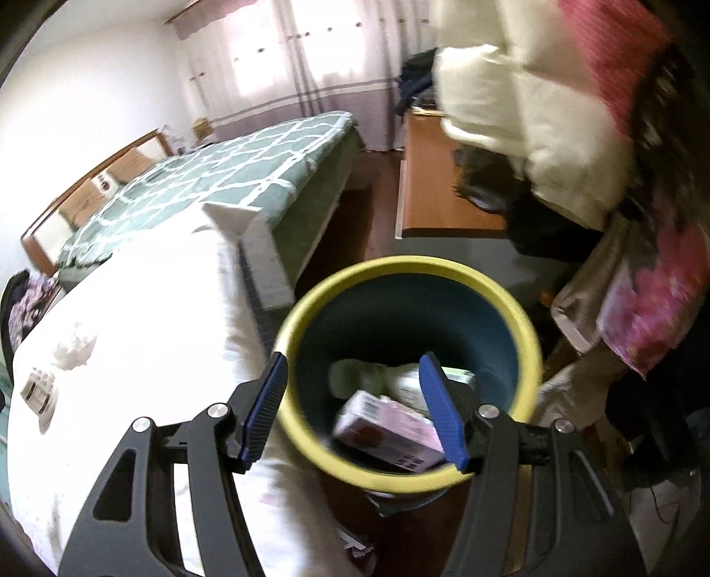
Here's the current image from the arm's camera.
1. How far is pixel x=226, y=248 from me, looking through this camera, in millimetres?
332
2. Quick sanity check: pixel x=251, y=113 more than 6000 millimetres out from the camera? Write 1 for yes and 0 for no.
0
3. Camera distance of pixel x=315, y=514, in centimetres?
13
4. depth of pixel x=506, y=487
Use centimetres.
4
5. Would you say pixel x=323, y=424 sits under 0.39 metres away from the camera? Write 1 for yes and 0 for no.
1
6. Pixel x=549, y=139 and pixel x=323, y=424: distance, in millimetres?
332
